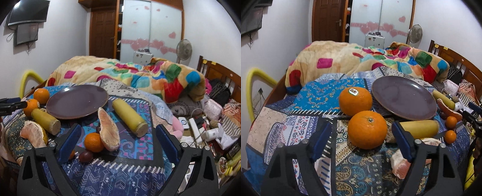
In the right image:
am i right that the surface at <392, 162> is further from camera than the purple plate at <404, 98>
no
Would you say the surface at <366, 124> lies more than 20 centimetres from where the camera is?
no
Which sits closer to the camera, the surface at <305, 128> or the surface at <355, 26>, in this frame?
The nearer one is the surface at <305, 128>.
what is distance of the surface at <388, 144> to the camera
Maybe 14.6 centimetres.
